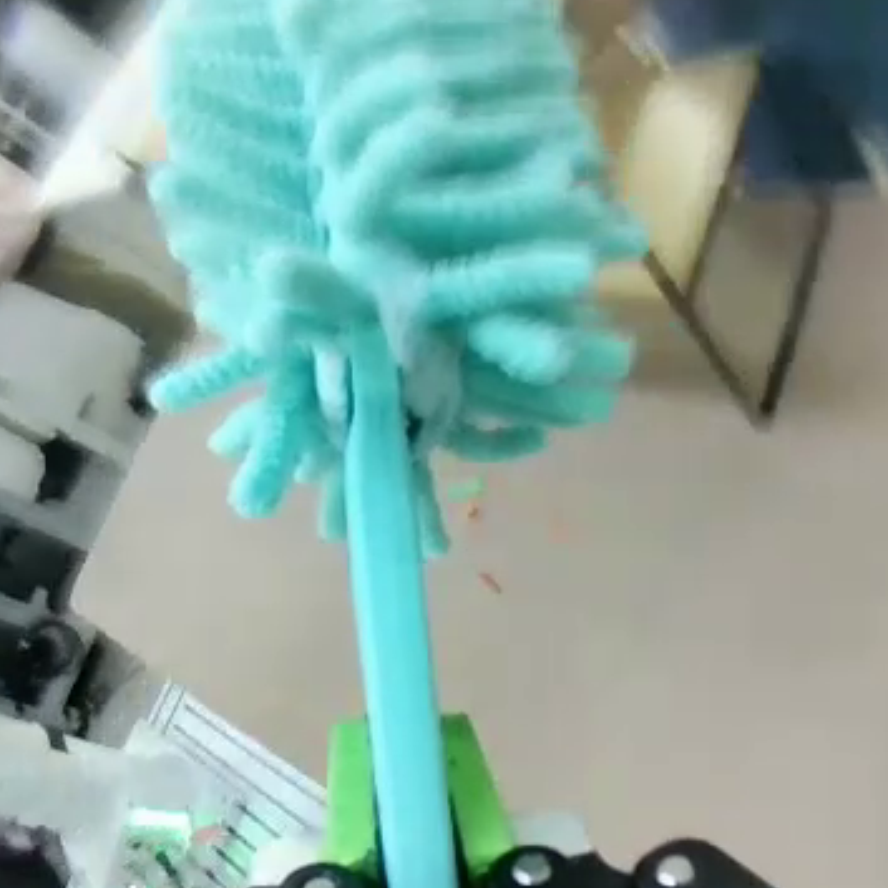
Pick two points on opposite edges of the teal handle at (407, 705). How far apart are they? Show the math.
Actual size ≈ 1.0 cm
Edge pixels: (367, 710), (437, 702)
Apparent size = sqrt((437 - 367)^2 + (710 - 702)^2) = 70 px
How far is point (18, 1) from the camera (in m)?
5.577
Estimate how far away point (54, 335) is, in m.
3.534
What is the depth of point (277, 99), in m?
0.174
